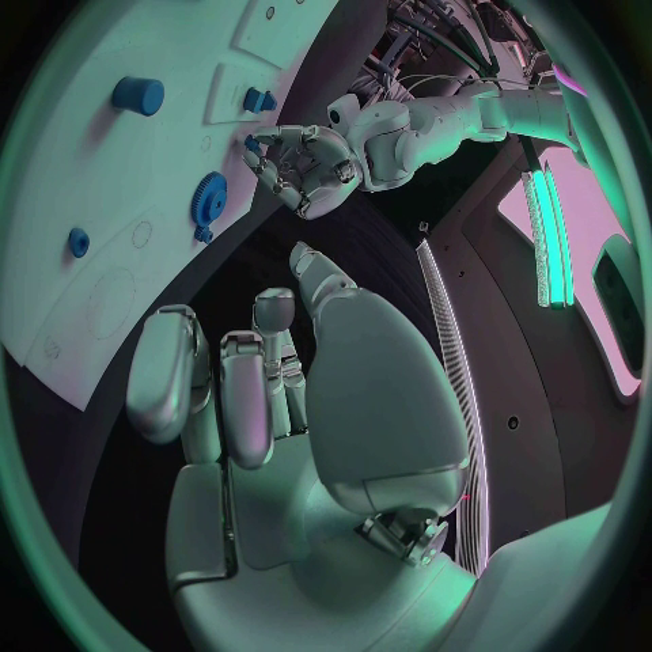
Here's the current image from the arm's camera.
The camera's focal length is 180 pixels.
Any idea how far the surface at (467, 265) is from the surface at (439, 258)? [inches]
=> ~20.1 inches.
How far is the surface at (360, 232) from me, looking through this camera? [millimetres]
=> ~1635 millimetres.
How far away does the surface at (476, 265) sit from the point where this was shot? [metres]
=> ~1.598 metres.
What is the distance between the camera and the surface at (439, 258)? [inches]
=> ~85.8 inches.
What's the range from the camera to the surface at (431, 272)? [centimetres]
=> ~226.3 centimetres.
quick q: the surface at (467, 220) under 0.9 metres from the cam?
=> No.
